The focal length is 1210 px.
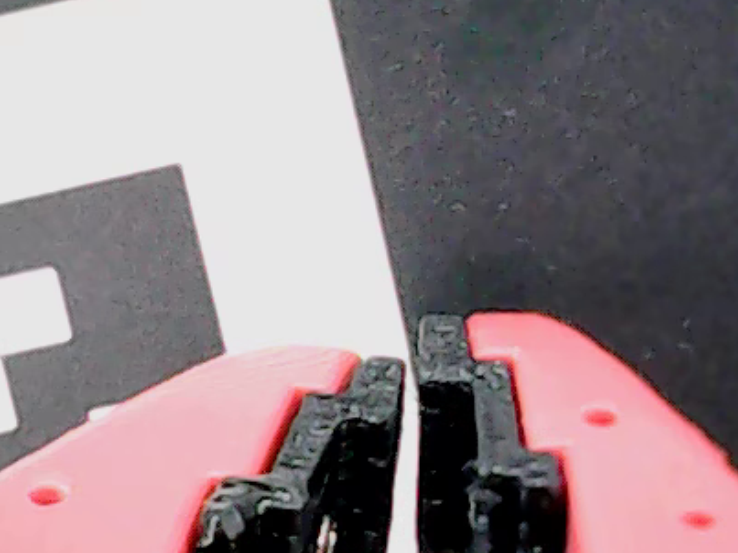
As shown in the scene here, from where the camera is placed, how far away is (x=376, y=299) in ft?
0.227

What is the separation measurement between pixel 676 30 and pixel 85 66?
34mm

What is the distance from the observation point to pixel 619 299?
6.8 cm

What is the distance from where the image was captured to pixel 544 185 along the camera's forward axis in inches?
2.69

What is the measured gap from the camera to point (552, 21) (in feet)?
0.223

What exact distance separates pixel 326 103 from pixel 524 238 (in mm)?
14

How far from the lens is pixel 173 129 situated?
0.229ft

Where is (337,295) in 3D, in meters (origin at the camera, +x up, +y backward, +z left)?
(-0.001, -0.069, 0.002)

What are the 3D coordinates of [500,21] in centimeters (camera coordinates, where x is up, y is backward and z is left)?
(1.4, -6.8, -0.7)

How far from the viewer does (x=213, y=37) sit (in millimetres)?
69

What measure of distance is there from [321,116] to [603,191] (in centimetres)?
1.7

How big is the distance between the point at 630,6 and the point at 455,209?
15 millimetres

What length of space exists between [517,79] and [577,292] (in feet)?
0.041

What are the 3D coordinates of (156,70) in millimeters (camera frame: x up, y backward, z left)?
(12, -70, 12)

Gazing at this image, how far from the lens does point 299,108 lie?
0.227ft

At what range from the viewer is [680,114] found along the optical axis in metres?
0.067

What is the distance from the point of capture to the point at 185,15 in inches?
2.73
